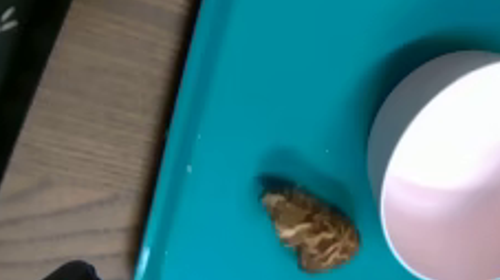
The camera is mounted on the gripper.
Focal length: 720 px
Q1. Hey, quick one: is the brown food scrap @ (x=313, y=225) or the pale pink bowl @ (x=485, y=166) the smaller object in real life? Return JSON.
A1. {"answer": "brown food scrap"}

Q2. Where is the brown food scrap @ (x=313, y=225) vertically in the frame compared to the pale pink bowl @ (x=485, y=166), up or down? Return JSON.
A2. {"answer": "down"}

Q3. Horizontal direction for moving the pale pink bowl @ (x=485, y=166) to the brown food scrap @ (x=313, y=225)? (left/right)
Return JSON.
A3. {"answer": "left"}

